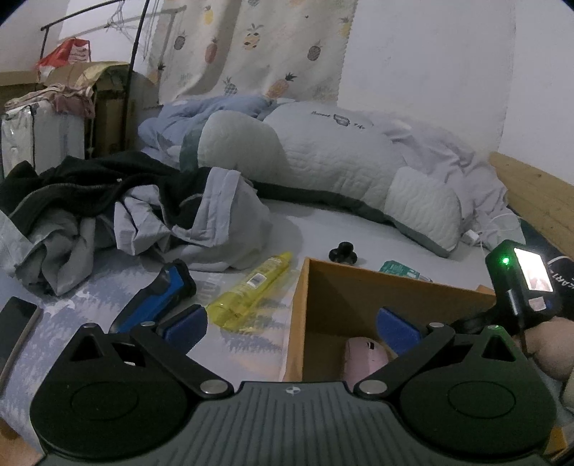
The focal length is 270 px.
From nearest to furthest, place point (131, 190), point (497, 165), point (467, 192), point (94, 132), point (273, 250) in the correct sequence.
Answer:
point (131, 190)
point (273, 250)
point (467, 192)
point (94, 132)
point (497, 165)

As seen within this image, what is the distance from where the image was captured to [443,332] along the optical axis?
8.6 cm

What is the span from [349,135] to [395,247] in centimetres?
32.0

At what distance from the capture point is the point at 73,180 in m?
0.329

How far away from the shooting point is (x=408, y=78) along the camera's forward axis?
1114mm

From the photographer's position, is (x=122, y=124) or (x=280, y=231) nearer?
(x=280, y=231)

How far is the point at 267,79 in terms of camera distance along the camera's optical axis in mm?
1152

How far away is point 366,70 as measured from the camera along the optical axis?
111.6 centimetres

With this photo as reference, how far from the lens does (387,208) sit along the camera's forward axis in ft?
2.298

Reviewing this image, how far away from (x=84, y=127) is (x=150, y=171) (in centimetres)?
84.7

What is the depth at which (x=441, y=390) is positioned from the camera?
5.3 cm

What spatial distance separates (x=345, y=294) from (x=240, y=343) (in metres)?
0.136

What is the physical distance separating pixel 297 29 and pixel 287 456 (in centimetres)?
148.3

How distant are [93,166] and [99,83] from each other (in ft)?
3.161

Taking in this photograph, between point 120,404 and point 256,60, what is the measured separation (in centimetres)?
144.4

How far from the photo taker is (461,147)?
1.013 meters

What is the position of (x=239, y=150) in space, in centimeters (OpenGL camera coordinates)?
(-11.5, 19.7, -52.2)

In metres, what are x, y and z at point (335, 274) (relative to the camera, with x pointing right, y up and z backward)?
(0.042, -0.029, -0.280)

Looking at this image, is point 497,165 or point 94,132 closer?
point 94,132

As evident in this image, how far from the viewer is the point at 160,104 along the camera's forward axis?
118.1 centimetres

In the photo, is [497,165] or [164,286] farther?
[497,165]

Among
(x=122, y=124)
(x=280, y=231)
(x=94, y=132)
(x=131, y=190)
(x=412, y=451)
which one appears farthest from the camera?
(x=122, y=124)

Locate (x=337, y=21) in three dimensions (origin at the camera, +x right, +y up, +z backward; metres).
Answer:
(0.212, 1.140, -0.992)
